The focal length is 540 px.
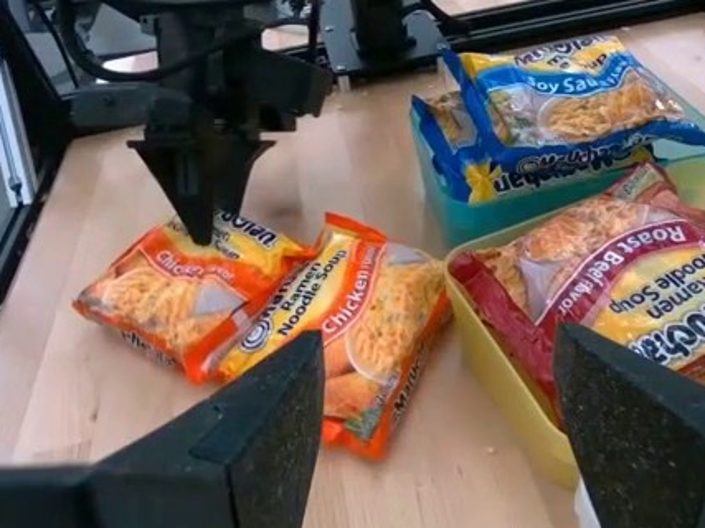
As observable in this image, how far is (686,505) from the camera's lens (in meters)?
0.064

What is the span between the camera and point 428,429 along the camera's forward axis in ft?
0.948

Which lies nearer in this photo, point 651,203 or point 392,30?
point 651,203

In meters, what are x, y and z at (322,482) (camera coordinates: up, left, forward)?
(-0.114, 0.015, 0.279)

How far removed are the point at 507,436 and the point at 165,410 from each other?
199mm

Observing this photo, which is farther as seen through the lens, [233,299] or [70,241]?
[70,241]

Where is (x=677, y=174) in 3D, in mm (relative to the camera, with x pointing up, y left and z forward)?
(55, -200, 316)

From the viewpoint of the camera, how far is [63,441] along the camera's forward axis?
322 mm

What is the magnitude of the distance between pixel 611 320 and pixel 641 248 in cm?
5.0

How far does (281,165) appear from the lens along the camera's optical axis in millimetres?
489

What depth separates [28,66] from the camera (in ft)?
1.728

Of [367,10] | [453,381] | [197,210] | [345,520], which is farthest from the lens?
[367,10]

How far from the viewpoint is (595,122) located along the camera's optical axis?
30.3 centimetres

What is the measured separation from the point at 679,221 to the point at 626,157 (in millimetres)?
68

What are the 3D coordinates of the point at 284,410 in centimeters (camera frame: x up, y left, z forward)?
(-2.1, 0.9, 7.6)

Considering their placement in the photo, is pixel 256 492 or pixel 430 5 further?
pixel 430 5

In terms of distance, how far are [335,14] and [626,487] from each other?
666mm

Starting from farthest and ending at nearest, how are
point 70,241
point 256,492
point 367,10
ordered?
1. point 367,10
2. point 70,241
3. point 256,492

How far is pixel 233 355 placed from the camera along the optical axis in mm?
314

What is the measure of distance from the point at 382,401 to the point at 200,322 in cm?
12.2

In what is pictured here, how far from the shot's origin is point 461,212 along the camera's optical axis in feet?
1.081

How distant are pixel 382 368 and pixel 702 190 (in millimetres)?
231

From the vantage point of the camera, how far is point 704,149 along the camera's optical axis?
314mm
